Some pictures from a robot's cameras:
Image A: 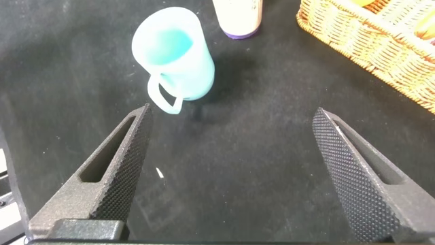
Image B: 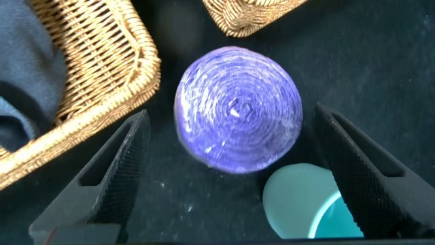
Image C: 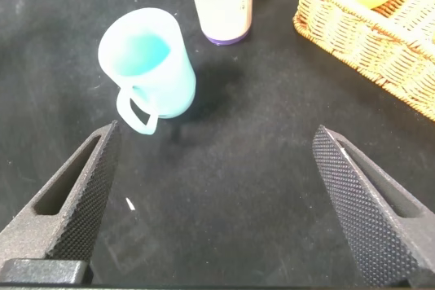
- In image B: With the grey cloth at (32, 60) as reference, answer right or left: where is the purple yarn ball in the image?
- right
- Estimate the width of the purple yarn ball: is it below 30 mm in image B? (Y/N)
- N
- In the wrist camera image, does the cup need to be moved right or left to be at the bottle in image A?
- right
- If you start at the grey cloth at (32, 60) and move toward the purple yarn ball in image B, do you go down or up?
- down
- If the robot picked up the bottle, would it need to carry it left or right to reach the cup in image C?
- left
